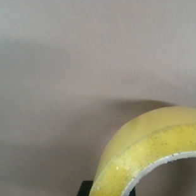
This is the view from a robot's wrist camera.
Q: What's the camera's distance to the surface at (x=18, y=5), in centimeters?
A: 17.8 centimeters.
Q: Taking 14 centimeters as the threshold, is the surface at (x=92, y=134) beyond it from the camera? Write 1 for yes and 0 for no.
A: 1
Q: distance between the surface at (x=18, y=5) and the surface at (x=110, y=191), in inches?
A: 5.4 inches.
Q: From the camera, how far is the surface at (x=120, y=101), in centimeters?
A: 18.4 centimeters.
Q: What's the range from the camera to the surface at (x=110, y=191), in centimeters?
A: 12.1 centimeters.
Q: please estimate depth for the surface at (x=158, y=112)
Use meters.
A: 0.162 meters.
